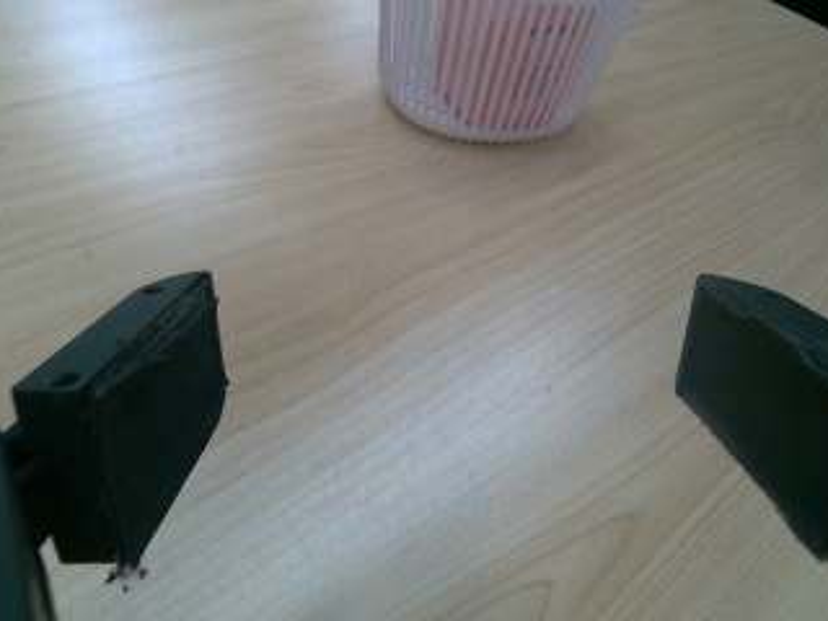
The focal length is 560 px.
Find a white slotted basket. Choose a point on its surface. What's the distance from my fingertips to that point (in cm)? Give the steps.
Where the fingertips would meet: at (466, 320), depth ≈ 11.2 cm
White slotted basket: at (490, 63), depth ≈ 27.9 cm
Ahead = object depth - fingertip depth = 27.9 - 11.2 = 16.7 cm
Right of the fingertips ≈ 2.7 cm
Down from the fingertips ≈ -12.5 cm
Straight-line distance = sqrt(ahead^2 + right^2 + down^2) = sqrt(16.7^2 + 2.7^2 + (-12.5)^2) = 21.0 cm
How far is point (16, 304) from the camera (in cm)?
21.9
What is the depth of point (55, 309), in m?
0.219
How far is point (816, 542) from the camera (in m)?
0.072
